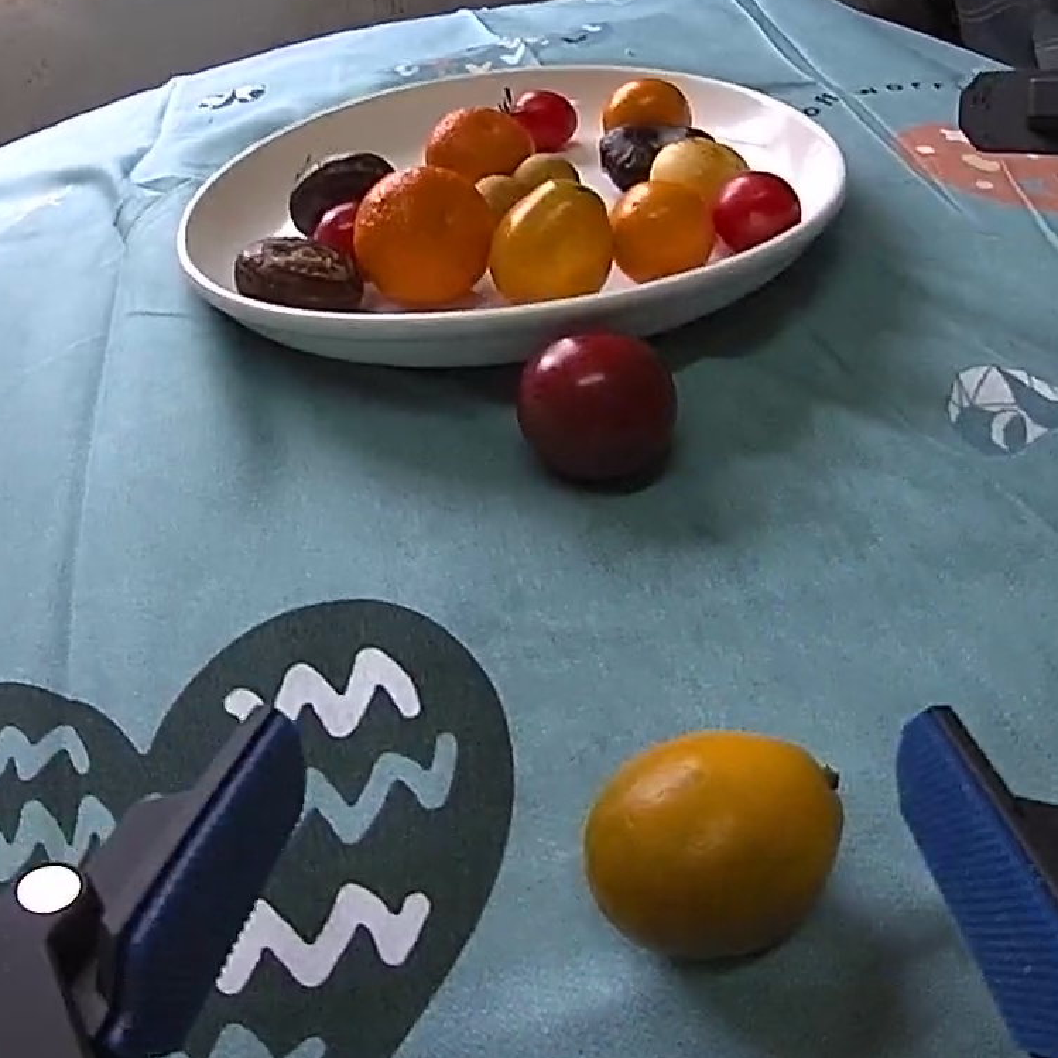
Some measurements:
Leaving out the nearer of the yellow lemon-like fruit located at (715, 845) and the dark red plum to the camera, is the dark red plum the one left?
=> yes
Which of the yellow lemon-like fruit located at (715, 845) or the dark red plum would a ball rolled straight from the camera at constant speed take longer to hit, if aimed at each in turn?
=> the dark red plum
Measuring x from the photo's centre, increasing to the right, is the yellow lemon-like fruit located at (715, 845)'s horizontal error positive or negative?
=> positive
